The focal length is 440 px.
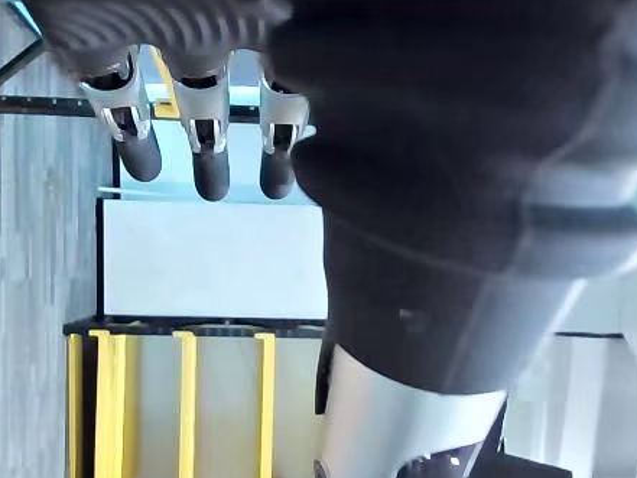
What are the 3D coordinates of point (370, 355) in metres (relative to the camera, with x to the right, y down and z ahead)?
(0.010, 0.023, 0.087)

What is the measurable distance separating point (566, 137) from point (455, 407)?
5.7 cm

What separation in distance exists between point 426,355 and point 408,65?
0.051m

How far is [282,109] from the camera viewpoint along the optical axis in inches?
5.29

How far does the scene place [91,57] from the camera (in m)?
0.095

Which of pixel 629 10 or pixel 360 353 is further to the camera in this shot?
pixel 360 353

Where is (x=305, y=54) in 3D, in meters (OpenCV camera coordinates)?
(-0.002, -0.029, 0.070)

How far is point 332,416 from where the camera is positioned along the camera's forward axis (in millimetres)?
103

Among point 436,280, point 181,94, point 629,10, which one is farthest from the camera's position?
point 181,94

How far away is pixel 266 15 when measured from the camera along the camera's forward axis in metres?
0.076

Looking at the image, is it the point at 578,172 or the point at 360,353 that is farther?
the point at 360,353

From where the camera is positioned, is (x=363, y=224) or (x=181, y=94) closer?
(x=363, y=224)

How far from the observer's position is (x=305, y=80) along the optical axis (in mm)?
73

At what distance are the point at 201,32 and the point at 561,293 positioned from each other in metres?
0.083

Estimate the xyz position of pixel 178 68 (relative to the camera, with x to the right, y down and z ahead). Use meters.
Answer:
(-0.035, -0.042, 0.109)

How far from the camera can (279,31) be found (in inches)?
2.88

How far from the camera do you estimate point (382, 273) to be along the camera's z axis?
78 mm

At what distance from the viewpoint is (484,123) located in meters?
0.062

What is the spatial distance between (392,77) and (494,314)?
0.140 feet

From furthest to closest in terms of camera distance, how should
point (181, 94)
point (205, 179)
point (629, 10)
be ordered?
point (205, 179), point (181, 94), point (629, 10)

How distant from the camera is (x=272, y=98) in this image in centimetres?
13.3

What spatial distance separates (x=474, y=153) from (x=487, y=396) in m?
0.053
